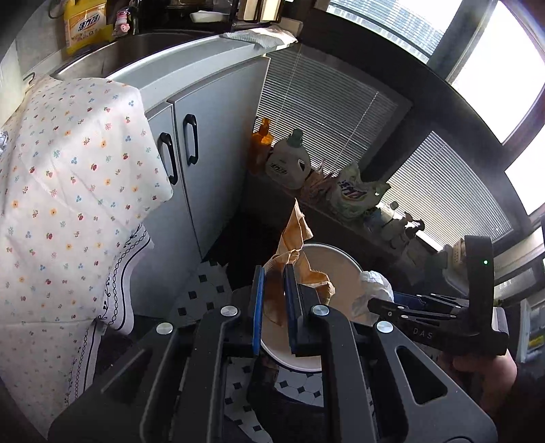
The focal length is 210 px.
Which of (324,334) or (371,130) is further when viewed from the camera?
(371,130)

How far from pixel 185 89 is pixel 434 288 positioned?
1.172 meters

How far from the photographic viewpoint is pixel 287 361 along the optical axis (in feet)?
0.939

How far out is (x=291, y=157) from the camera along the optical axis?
733 millimetres

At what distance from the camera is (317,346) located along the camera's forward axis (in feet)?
0.206

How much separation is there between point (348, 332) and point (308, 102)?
732 mm

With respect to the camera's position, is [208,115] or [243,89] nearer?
[208,115]

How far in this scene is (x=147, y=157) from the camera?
0.737ft

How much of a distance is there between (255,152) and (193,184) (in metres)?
0.354

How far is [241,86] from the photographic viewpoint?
0.402 metres

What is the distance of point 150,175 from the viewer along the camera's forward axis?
243 millimetres

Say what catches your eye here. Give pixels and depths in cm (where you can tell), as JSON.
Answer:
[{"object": "brown paper", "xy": [296, 252]}, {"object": "handle", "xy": [191, 139], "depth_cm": 35.9}]

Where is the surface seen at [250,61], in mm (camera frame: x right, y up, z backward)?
(-50, 354, -375)

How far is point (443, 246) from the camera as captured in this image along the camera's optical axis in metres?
0.786

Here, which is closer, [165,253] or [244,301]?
[244,301]

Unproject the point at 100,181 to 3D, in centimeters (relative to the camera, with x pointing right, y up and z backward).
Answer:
(-19.0, 4.0, -17.2)

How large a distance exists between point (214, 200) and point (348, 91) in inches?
22.13

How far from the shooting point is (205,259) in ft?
3.316
